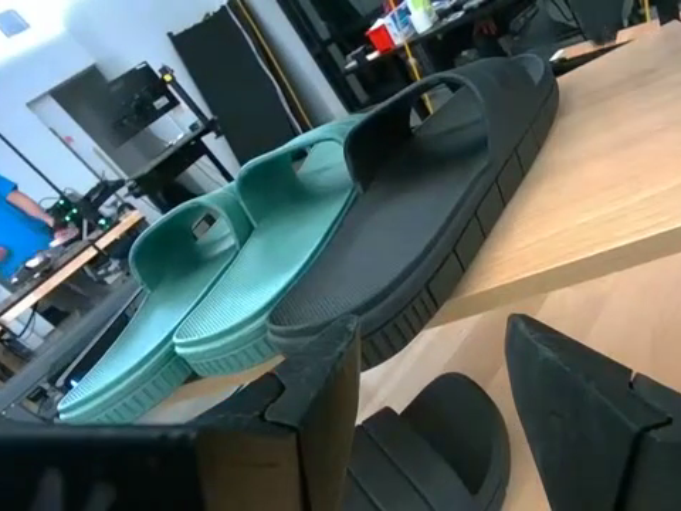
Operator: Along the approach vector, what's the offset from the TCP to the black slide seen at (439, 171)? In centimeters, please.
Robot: 15 centimeters in the pointing direction.
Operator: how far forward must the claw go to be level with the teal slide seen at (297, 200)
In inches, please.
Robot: I'd say 9 inches.
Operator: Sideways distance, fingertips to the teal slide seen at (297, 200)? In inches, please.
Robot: Roughly 3 inches left.
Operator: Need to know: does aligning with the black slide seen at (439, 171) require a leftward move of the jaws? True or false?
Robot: false
